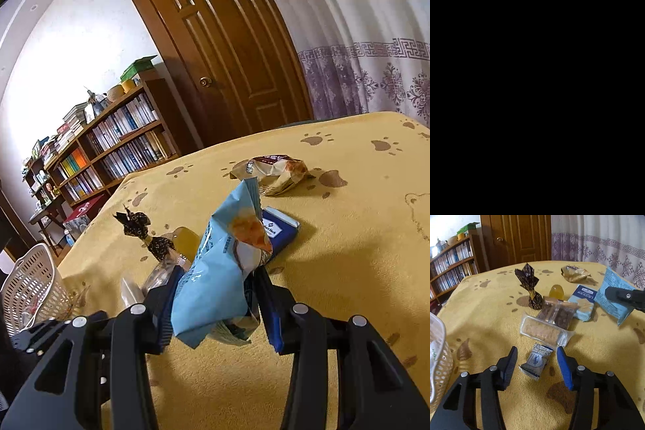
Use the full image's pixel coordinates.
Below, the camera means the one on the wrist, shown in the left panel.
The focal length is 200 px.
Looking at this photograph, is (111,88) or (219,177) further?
(111,88)

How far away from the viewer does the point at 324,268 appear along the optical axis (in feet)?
0.522

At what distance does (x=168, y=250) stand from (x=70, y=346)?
0.622 ft

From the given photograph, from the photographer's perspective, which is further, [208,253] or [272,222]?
[272,222]

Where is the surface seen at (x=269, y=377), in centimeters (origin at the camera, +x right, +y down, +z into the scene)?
(3.9, 11.9, 11.0)

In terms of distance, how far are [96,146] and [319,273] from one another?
5.781 feet

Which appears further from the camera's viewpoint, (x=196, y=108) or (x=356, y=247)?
(x=196, y=108)

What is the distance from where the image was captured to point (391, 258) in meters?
0.129

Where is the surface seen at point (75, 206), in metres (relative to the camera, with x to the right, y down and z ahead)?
(-1.603, -0.098, 1.936)

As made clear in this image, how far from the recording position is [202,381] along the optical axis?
12.4cm

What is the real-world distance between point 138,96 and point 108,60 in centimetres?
55.2

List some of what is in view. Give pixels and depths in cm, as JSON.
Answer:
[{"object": "blue bag", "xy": [221, 264], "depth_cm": 9.1}]

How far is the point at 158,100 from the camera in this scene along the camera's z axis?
1051 mm

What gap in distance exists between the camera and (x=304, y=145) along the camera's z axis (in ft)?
1.112

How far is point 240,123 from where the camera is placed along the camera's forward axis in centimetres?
125.1

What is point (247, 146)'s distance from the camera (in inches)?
16.52

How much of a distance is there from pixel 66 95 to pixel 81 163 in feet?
2.395

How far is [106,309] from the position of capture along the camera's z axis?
220 mm
